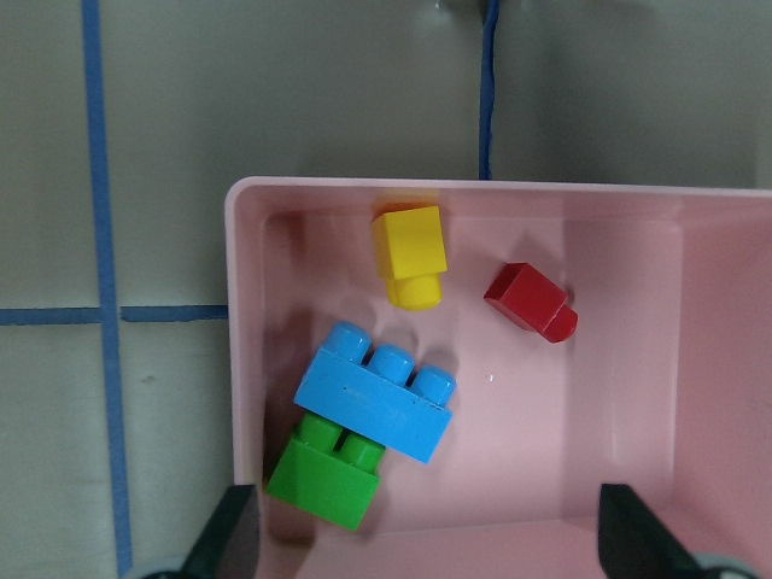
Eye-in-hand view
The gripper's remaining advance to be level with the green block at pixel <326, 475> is 177 millimetres.
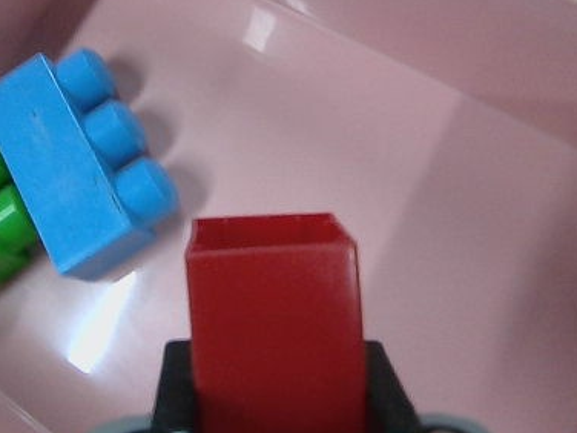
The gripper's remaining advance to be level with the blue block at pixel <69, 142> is 162 millimetres.
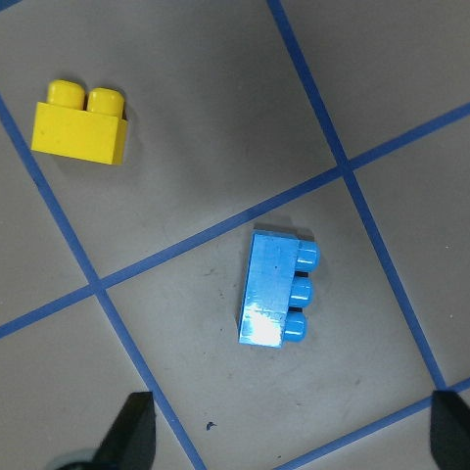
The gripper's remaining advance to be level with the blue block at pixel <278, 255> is 215 millimetres.
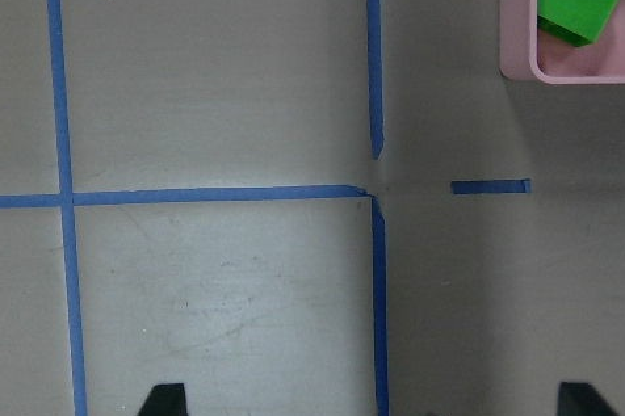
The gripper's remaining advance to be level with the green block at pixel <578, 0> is 277 millimetres.
